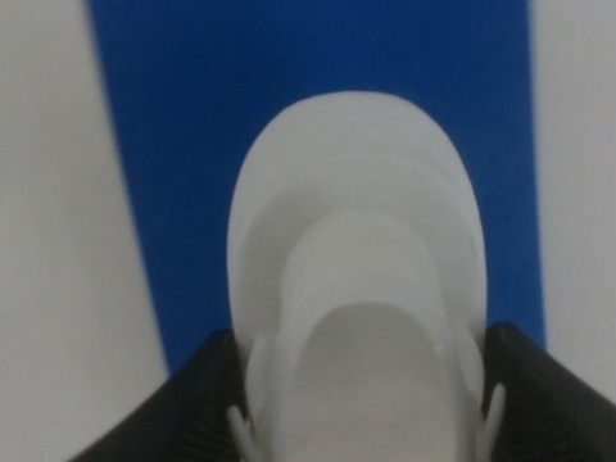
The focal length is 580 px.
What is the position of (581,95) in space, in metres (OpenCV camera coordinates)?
(0.068, -0.034, 0.141)

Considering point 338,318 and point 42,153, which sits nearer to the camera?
point 338,318

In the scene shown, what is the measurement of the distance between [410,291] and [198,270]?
62 mm

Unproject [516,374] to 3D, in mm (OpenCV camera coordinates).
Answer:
(35, 24, 96)

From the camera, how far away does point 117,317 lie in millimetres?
168

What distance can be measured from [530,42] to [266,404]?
106mm

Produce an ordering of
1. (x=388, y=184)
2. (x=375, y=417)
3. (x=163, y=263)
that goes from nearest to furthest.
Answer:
(x=375, y=417) < (x=388, y=184) < (x=163, y=263)

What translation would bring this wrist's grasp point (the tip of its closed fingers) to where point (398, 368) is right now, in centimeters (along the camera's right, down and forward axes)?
(0.6, 0.1, 0.6)

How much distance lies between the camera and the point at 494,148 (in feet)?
0.480

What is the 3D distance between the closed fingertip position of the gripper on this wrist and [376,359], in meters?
0.007

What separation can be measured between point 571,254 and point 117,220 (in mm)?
122

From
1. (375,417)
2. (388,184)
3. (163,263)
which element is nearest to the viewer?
(375,417)

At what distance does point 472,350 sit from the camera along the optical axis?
14.0cm

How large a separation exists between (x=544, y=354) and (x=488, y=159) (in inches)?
2.47

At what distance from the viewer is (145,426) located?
0.279 feet

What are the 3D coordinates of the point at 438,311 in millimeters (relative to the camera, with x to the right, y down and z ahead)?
(30, 19, 134)

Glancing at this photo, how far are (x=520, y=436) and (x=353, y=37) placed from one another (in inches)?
3.92

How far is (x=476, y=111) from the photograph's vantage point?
145mm

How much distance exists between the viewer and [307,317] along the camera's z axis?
0.425ft

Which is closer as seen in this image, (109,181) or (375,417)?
(375,417)

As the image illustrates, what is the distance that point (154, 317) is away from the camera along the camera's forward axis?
167 millimetres

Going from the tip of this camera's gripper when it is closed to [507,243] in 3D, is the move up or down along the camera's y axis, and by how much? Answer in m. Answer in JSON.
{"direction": "up", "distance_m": 0.026}

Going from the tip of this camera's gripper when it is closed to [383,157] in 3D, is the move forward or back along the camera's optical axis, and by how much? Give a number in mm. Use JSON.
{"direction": "forward", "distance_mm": 25}

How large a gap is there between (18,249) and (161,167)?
0.155 feet

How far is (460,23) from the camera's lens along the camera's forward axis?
141 millimetres

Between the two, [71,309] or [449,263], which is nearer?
[449,263]

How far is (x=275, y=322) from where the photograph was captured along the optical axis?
14.2 cm
